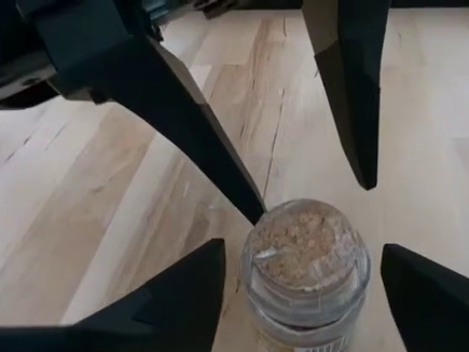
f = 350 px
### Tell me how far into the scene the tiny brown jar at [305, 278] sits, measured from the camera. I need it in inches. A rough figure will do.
4 in

